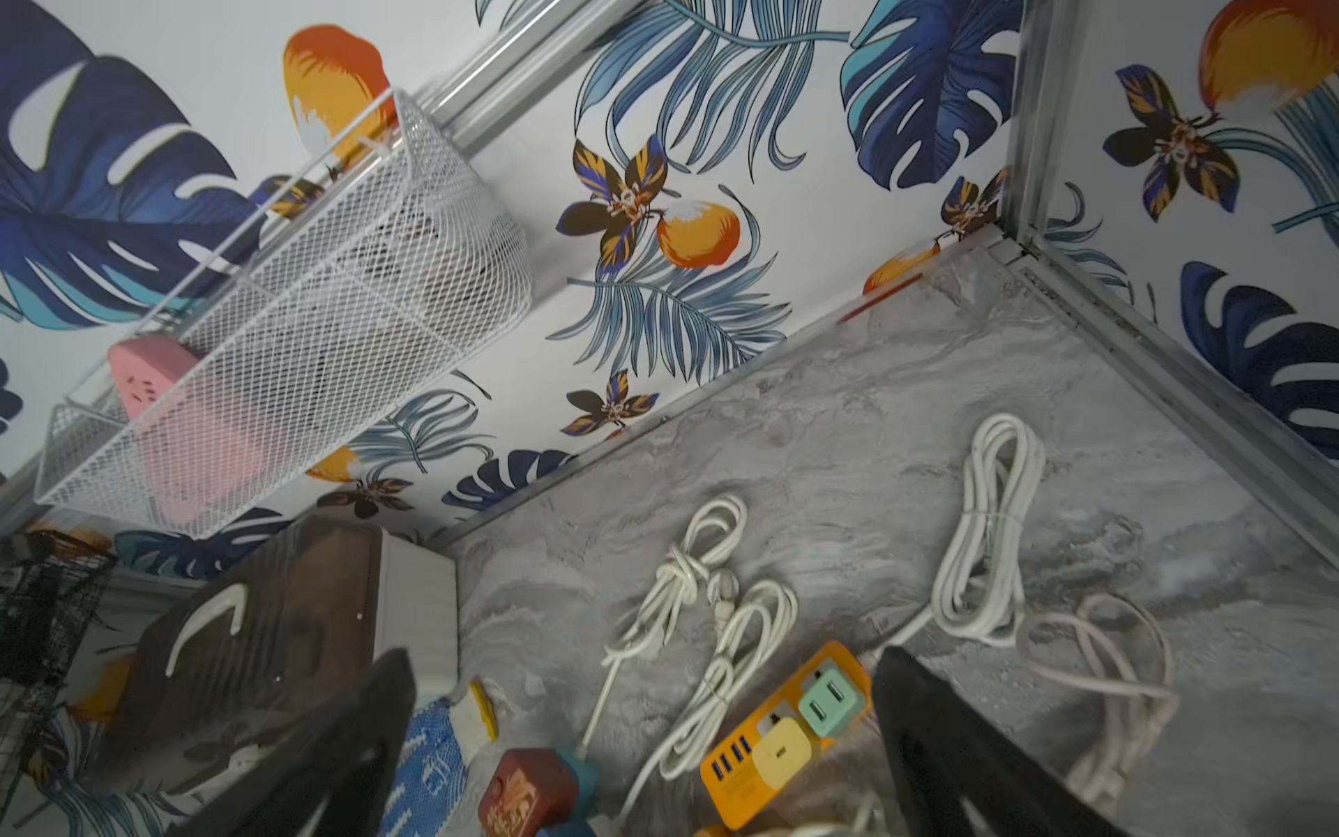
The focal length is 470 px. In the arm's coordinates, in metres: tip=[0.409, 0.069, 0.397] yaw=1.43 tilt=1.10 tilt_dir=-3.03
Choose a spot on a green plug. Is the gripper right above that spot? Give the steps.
Green plug: at (830, 702)
Spot straight below the gripper: (856, 723)
Error right in the picture: about -0.014 m
Error up in the picture: about 0.013 m
Picture right, in the arm's axes = (cos(yaw), sin(yaw)) = (cos(1.43), sin(1.43)) = (0.140, 0.990)
Picture up, in the arm's axes = (-sin(yaw), cos(yaw)) = (-0.990, 0.140)
Move = error right * picture right + error up * picture up = -0.014 * (0.140, 0.990) + 0.013 * (-0.990, 0.140) = (-0.015, -0.012) m
New position = tip + move = (0.409, 0.069) + (-0.015, -0.012) = (0.394, 0.057) m
Distance to move = sqrt((-0.015)^2 + (-0.012)^2) = 0.019 m
Lined up (within 0.02 m)? 0.019 < 0.02, so yes
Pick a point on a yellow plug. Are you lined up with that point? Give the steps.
Yellow plug: at (781, 752)
Spot straight below the gripper: (856, 723)
Error right in the picture: about -0.057 m
Error up in the picture: about -0.018 m
Picture right, in the arm's axes = (cos(yaw), sin(yaw)) = (cos(1.43), sin(1.43)) = (0.140, 0.990)
Picture up, in the arm's axes = (-sin(yaw), cos(yaw)) = (-0.990, 0.140)
Move = error right * picture right + error up * picture up = -0.057 * (0.140, 0.990) + (-0.018) * (-0.990, 0.140) = (0.010, -0.059) m
New position = tip + move = (0.409, 0.069) + (0.010, -0.059) = (0.419, 0.010) m
Distance to move = sqrt(0.010^2 + (-0.059)^2) = 0.060 m
Lined up (within 0.02 m)? 0.060 >= 0.02, so no
